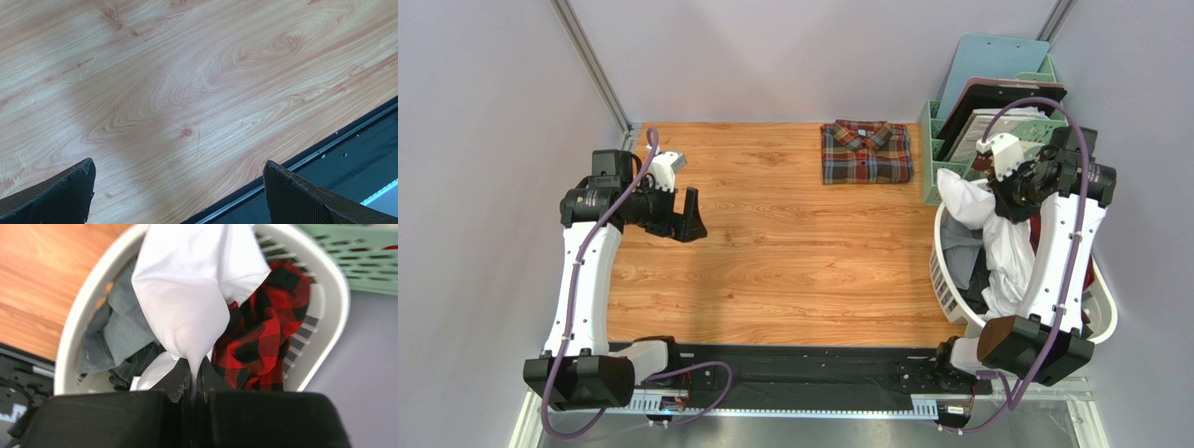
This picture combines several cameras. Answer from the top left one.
To grasp the black rail near x=360, y=141, the jaws have to slide right.
To be level with the black rail near x=360, y=141, the gripper must still advance 0.211m.
